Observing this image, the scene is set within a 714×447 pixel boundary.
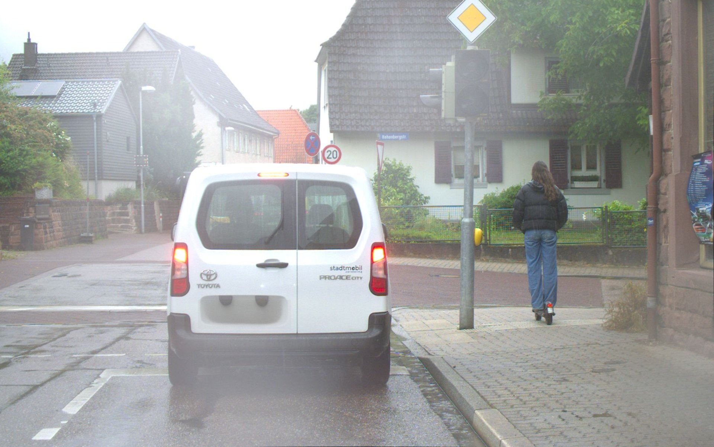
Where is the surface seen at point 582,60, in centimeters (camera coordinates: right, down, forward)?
(564, -387, 3146)

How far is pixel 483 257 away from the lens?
93.5ft

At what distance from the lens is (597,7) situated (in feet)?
102

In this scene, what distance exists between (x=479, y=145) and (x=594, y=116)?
3801mm

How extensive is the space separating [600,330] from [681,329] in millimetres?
2484

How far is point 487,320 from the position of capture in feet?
52.0

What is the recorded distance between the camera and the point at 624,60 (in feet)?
101

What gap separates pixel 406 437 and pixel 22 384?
3407 mm

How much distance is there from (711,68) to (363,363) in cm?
406

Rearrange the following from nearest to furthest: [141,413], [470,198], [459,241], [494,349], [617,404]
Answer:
1. [617,404]
2. [141,413]
3. [494,349]
4. [459,241]
5. [470,198]

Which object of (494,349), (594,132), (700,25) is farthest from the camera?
(594,132)

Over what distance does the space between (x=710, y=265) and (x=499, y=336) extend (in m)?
3.30

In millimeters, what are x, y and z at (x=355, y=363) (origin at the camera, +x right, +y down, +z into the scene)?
(7, 1127, 9990)

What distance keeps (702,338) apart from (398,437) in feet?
9.82

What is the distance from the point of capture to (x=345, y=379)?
9.72 metres

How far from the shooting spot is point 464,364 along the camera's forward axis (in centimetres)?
1094

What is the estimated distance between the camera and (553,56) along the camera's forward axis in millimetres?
38994

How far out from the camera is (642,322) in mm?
13268

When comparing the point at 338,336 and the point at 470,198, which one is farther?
the point at 470,198

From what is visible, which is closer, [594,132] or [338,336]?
[338,336]

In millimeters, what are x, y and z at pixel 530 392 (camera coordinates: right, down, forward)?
(1299, 1272, 9412)

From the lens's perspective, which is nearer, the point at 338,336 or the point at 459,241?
the point at 338,336

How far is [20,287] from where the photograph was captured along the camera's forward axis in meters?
20.7
